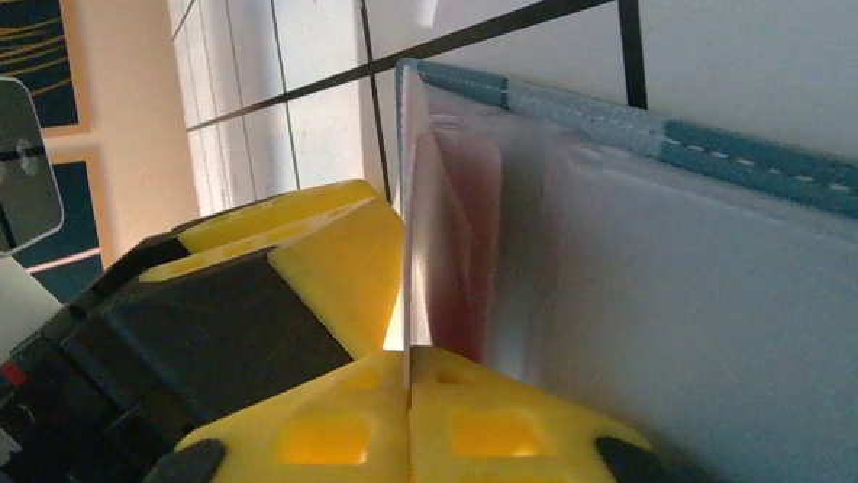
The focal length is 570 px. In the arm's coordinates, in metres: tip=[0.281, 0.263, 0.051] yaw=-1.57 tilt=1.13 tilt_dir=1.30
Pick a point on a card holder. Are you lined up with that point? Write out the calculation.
Card holder: pixel (583, 119)
Going straight down, the gripper lands at: (549, 337)
Error right in the picture ≈ 0.000 m
Error up in the picture ≈ 0.040 m
Picture right, in the arm's axes = (cos(yaw), sin(yaw)) = (cos(-1.57), sin(-1.57)) = (0.001, -1.000)
Picture up, in the arm's axes = (-sin(yaw), cos(yaw)) = (1.000, 0.001)
Move = error right × picture right + error up × picture up = 0.000 × (0.001, -1.000) + 0.040 × (1.000, 0.001) = (0.040, 0.000) m
Target = tip + move = (0.281, 0.263) + (0.040, 0.000) = (0.321, 0.263) m
Distance to move = √(0.040² + 0.000²) = 0.040 m
Lined up (within 0.02 m)? 0.040 ≥ 0.02, so no
